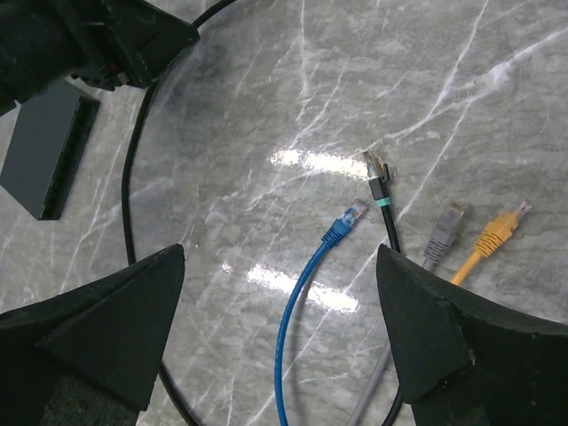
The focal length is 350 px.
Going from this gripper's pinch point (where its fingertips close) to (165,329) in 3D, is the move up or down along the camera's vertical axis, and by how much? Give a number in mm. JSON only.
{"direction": "down", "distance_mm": 25}

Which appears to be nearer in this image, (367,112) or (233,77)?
(367,112)

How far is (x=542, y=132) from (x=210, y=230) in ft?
0.89

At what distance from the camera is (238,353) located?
318 millimetres

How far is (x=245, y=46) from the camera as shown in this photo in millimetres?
318

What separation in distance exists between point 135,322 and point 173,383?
11.61 inches

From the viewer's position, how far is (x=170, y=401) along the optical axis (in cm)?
35.2

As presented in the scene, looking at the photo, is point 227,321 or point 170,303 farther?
point 227,321

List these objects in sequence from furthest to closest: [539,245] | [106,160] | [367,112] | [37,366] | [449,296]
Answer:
[106,160] > [367,112] > [539,245] > [449,296] > [37,366]

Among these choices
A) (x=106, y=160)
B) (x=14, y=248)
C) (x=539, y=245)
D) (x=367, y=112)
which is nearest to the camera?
(x=539, y=245)

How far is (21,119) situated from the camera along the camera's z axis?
1.394 ft

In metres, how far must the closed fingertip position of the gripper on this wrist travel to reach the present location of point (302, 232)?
0.14

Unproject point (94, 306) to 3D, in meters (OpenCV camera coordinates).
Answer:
(-0.047, 0.023, 0.083)

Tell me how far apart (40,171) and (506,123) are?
0.47 meters

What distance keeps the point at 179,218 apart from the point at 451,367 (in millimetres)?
310

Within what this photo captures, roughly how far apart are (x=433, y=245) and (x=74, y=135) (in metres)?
0.39

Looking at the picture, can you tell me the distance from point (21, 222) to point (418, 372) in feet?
1.79

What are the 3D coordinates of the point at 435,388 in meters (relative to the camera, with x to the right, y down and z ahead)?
(0.036, 0.044, 0.086)

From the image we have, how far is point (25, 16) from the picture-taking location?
0.23 metres

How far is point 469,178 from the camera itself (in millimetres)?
240

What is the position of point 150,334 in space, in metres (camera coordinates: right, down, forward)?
(-0.046, 0.040, 0.114)

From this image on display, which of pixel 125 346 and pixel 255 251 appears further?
pixel 255 251

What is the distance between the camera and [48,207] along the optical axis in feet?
1.35

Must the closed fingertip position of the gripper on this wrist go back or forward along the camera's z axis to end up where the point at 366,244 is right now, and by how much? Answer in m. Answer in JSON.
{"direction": "forward", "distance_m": 0.121}

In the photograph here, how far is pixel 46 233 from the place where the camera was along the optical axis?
443 millimetres

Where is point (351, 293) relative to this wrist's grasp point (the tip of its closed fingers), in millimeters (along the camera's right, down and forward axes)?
(53, 46, 125)

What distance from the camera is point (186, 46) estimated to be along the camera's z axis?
314mm
